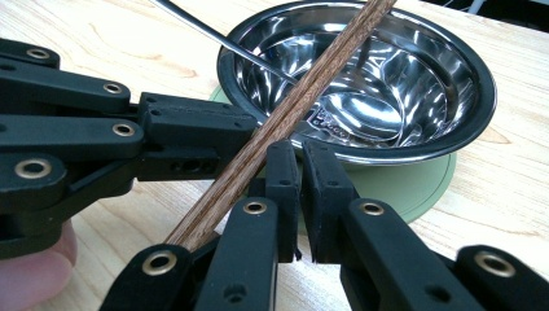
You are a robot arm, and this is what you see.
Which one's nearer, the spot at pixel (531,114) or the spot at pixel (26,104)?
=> spot at pixel (26,104)
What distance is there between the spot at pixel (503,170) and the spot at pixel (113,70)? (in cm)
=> 28.0
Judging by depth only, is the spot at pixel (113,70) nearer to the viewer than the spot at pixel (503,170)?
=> no
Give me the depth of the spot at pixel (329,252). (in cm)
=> 7.3
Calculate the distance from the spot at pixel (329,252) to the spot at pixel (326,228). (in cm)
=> 0.8
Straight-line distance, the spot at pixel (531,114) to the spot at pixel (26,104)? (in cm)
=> 27.7
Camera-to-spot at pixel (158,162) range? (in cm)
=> 8.2
